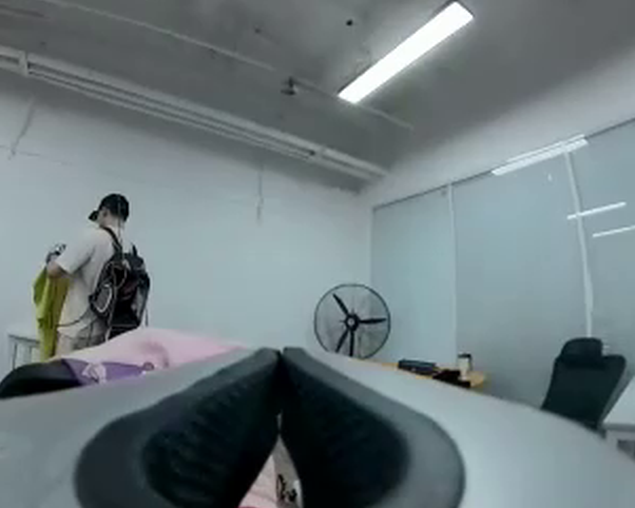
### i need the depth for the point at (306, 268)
The point at (306, 268) lies at roughly 358 centimetres from the camera.

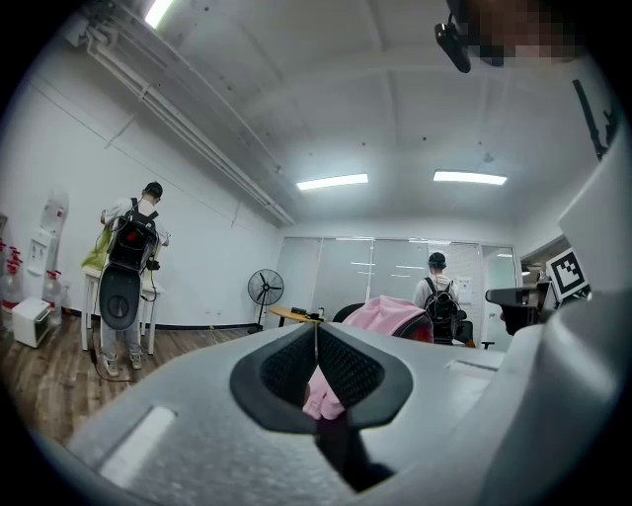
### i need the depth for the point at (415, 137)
The point at (415, 137) lies at roughly 191 centimetres from the camera.

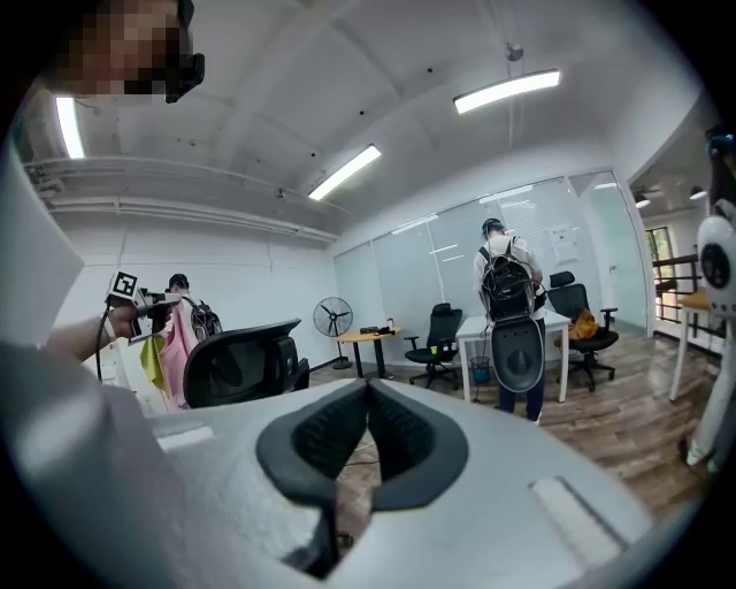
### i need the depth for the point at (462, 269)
The point at (462, 269) lies at roughly 236 centimetres from the camera.

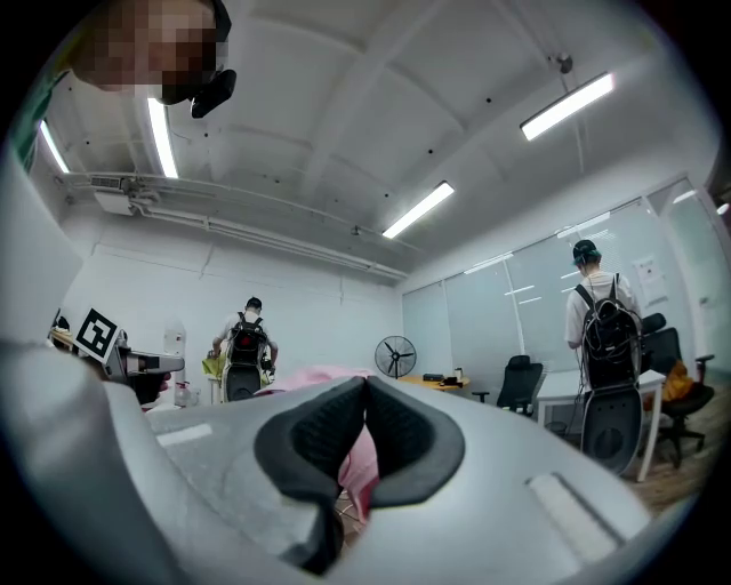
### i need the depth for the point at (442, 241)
The point at (442, 241) lies at roughly 318 centimetres from the camera.

